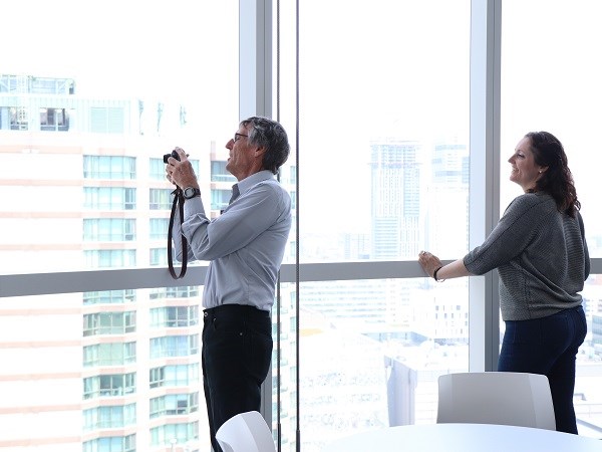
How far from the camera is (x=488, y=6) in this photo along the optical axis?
11.8 feet

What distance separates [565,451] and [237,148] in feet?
4.75

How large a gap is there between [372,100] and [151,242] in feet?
3.71

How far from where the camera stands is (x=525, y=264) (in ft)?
10.1

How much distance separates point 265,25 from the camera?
3.20 metres

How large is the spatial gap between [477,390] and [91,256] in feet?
4.83

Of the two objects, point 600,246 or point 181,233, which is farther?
point 600,246

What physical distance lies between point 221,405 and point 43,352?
2.56 feet

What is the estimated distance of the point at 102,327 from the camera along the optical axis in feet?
10.1

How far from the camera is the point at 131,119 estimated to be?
10.1ft

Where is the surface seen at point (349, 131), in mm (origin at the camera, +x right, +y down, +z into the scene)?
(206, -402, 3451)

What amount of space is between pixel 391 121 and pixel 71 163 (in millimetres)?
1373

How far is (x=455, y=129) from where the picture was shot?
3680 mm

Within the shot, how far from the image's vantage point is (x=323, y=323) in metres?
3.45

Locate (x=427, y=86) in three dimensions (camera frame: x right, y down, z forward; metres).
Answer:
(0.56, -0.62, 3.60)

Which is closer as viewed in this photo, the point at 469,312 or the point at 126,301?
the point at 126,301

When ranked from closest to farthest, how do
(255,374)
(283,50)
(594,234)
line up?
(255,374), (283,50), (594,234)

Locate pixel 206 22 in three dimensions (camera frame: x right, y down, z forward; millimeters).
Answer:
(-374, -800, 3205)

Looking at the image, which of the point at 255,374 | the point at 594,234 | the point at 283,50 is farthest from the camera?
the point at 594,234

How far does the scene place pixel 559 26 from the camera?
378cm

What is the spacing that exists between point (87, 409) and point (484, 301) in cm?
175

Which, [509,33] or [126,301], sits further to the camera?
[509,33]

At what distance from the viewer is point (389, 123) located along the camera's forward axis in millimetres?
3535
